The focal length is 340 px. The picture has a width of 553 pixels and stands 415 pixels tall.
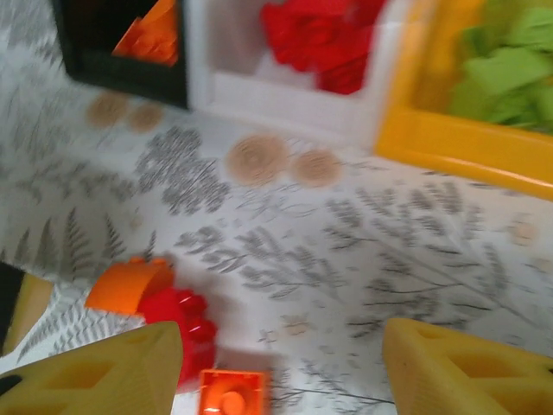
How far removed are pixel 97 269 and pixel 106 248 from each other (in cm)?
1.5

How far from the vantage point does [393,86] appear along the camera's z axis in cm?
16.2

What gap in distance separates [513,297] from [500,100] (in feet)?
0.319

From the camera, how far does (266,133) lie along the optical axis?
237mm

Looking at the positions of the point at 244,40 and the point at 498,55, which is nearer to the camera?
the point at 498,55

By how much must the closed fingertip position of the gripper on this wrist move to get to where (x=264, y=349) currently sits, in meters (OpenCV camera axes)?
(-0.009, 0.041, 0.087)

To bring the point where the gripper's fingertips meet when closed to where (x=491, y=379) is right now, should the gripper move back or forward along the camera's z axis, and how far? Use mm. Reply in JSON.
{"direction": "back", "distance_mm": 33}

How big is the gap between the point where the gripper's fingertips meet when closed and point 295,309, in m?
0.095

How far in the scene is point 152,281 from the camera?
18.3cm

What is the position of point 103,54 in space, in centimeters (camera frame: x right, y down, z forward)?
(-12.6, -10.9, 23.8)

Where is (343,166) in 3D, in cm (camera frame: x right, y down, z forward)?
(4.1, -2.6, 21.5)

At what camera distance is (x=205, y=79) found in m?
0.207

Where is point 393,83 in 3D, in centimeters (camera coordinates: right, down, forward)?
(5.5, -5.9, 16.1)

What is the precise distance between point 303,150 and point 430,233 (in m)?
0.094

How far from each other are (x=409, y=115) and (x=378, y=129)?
0.64 inches

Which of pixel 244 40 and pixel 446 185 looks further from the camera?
pixel 244 40

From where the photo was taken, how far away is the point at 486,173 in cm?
16.2

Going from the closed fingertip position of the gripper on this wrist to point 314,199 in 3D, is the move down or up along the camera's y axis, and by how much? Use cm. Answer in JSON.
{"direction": "up", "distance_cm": 4.1}

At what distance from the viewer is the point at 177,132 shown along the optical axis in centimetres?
25.5

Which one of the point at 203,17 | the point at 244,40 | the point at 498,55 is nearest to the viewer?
the point at 498,55

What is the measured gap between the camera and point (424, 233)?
0.618ft

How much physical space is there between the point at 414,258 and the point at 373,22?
14.6 cm

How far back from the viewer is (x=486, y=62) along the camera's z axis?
0.156m

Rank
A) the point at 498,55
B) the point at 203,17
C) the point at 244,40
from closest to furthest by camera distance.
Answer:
the point at 498,55
the point at 203,17
the point at 244,40

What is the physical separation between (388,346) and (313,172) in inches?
5.53

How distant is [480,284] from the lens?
17.2 cm

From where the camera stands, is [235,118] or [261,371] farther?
[235,118]
